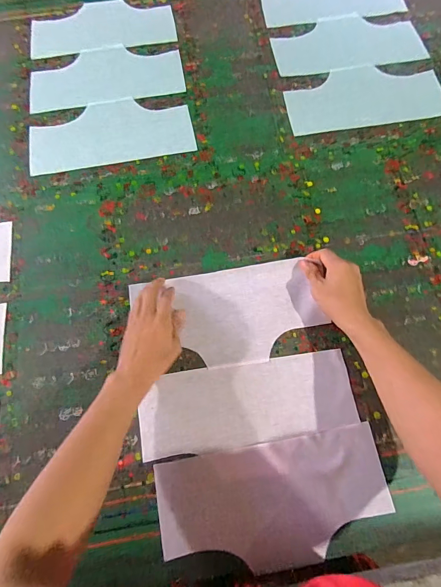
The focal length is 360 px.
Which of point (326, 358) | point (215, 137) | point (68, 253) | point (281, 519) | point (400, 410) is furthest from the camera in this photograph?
point (215, 137)

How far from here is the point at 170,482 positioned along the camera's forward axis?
1.600 ft

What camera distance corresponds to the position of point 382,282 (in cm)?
58.2

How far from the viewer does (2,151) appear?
0.69m

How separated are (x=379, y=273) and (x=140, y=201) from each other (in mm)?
422

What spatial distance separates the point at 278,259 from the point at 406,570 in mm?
454

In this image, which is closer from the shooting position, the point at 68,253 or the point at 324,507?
the point at 324,507

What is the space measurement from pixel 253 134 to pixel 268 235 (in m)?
0.22

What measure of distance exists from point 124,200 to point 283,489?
52.4 cm

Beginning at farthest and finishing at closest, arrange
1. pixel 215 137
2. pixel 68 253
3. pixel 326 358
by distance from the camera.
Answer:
pixel 215 137 > pixel 68 253 > pixel 326 358

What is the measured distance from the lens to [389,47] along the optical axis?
748mm

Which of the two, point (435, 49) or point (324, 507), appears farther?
point (435, 49)

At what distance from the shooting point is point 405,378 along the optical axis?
432 mm

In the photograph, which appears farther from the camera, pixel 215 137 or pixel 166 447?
pixel 215 137

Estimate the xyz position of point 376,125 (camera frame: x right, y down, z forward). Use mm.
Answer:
(300, -323, 695)

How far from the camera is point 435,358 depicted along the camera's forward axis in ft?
1.76

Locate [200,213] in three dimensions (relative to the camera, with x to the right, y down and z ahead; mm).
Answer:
(-35, -139, 631)

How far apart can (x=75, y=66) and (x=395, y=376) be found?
33.56 inches

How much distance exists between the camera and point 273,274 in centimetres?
57.9

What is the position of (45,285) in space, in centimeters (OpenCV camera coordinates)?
(-28.5, -1.3, 59.2)

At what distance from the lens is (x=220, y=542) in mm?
469

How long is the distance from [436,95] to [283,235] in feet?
1.40

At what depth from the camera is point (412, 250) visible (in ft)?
1.97
